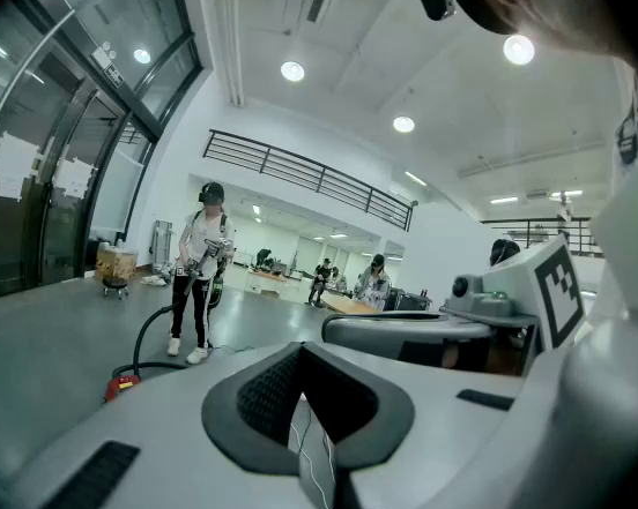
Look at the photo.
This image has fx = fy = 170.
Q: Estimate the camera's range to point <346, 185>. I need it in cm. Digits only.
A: 501
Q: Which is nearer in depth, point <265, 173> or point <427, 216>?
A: point <265, 173>
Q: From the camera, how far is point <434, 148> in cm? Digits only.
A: 500
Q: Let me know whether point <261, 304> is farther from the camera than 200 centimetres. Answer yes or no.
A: yes
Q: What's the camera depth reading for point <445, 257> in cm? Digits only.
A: 440
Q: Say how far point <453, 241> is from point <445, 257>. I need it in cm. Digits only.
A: 51
